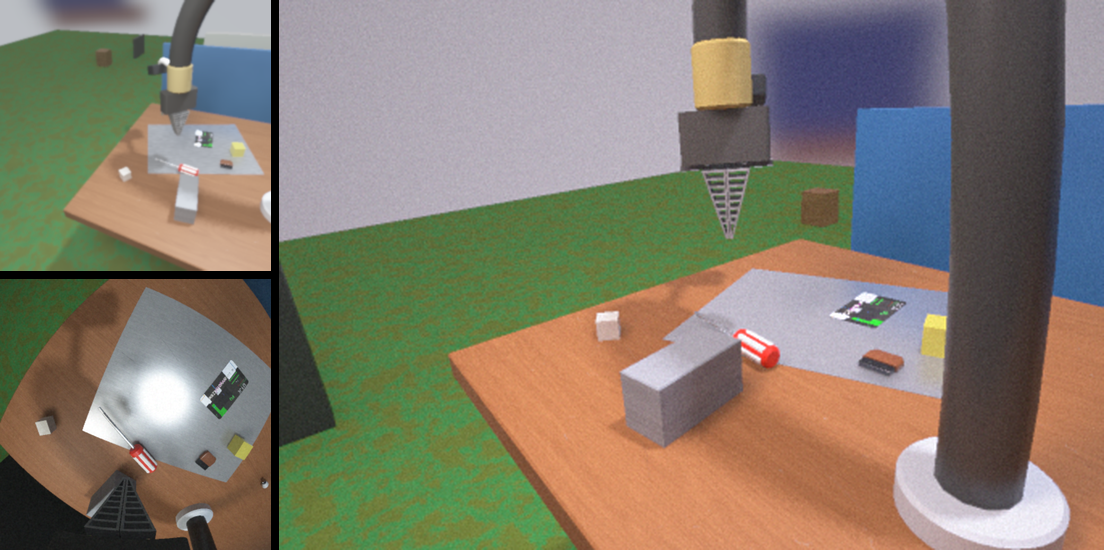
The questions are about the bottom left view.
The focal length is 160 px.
- gripper line-up move for the card (centimetres; count right and down as positive): 14.9, -8.2
- pre-approach TCP alignment for the bulb (centimetres; use signs: + is right and down): 32.2, 13.3
- estimated depth of the screwdriver (centimetres): 23.7
- the plug left-right relation to gripper: right
- the cube at pixel 46,425 lateral side vs the fingertips: left
- gripper-frame up/down to the cube at pixel 46,425 (centimetres; count down as positive): -2.9
